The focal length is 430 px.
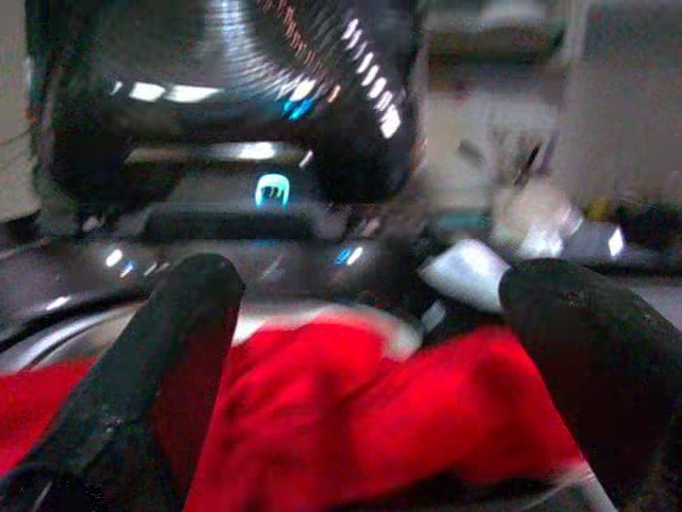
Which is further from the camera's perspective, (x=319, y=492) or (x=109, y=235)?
(x=109, y=235)

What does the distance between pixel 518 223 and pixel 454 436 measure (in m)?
0.871

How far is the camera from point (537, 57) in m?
1.088

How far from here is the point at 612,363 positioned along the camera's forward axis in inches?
2.73

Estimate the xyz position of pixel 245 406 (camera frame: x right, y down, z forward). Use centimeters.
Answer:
(-4.6, 7.5, 20.4)

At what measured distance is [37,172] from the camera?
0.513 m

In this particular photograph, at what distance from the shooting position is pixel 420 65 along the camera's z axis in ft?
1.620

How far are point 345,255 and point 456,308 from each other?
21.5cm

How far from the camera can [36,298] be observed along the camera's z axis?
490mm

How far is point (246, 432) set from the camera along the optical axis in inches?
7.73

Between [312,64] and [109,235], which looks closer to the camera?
[312,64]

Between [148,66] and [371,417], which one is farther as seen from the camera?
[148,66]

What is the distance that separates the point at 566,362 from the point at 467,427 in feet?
0.402

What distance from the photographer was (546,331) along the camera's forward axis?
0.087m

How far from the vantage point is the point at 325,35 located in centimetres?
46.1

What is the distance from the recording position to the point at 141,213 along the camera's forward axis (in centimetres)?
54.1

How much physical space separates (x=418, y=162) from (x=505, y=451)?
0.373 m

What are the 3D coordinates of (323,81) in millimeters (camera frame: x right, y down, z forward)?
(-19, -181, 463)

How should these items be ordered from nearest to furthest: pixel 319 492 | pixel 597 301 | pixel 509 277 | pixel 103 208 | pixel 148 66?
pixel 597 301 < pixel 509 277 < pixel 319 492 < pixel 148 66 < pixel 103 208

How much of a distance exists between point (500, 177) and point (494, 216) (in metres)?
0.177

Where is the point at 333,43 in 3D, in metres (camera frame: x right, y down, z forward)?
(-0.009, -0.222, 0.462)

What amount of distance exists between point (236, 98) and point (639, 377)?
46.4 centimetres

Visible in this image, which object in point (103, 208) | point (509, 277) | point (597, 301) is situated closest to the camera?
point (597, 301)
